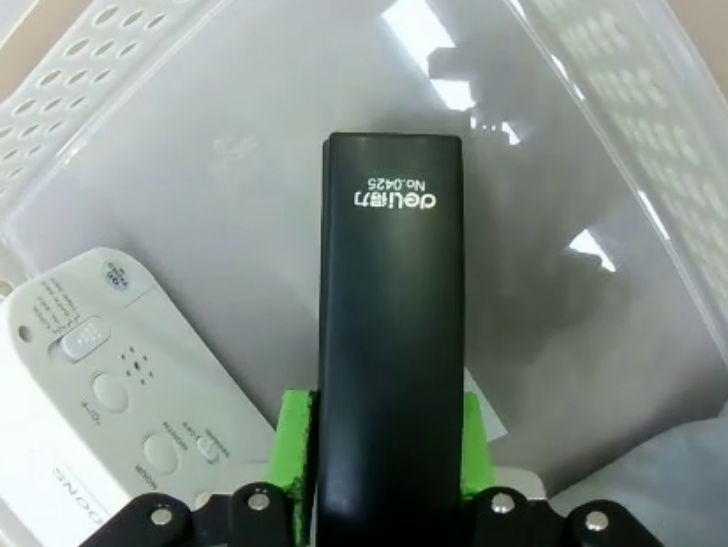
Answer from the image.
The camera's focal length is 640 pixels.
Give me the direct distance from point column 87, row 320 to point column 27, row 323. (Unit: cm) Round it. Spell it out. two centimetres
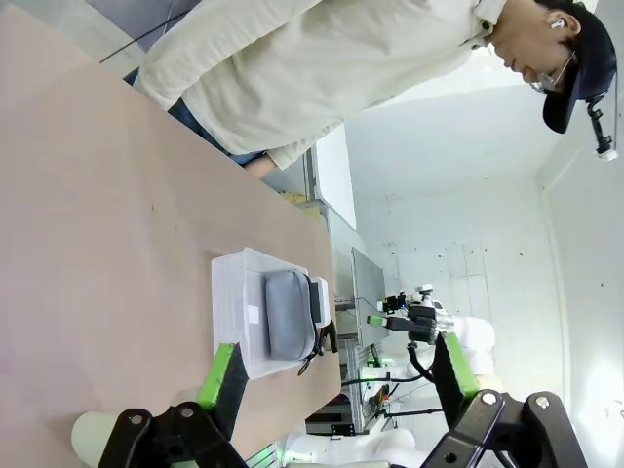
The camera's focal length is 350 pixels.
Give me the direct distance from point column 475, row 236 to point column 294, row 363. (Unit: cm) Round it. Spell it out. three hundred eleven centimetres
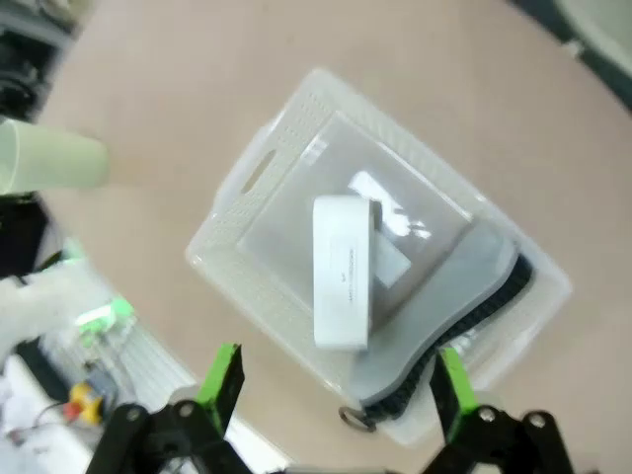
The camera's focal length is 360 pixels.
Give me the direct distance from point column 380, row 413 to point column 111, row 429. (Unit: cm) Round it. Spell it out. twenty-four centimetres
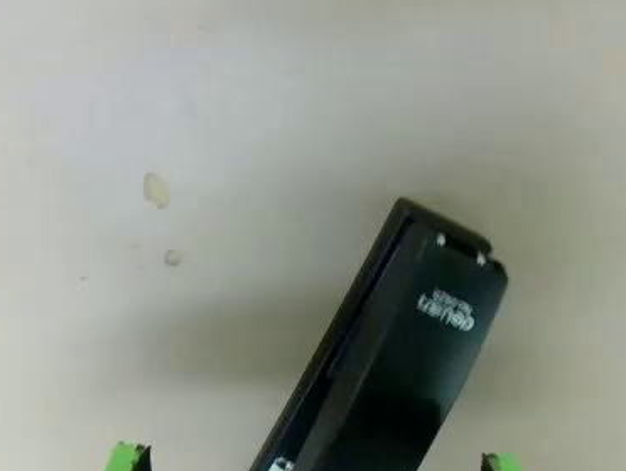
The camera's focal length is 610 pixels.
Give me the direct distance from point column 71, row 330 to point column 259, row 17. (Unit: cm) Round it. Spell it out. twelve centimetres
